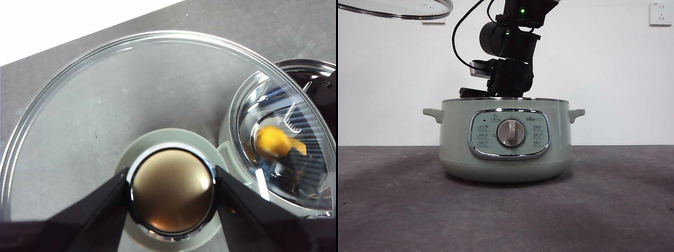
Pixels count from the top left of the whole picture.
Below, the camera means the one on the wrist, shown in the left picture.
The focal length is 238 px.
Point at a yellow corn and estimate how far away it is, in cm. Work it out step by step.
Pixel: (274, 142)
Endpoints: (278, 158), (284, 132)
Span in pixels = √((284 − 278)² + (158 − 132)²) = 27 px
Actual span ≈ 4.6 cm
Distance from the camera = focal length × actual span / span in pixels = 238 × 4.6 / 27 = 40.5 cm
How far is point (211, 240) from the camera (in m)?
0.436
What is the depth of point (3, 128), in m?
0.565
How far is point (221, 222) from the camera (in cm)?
11.1
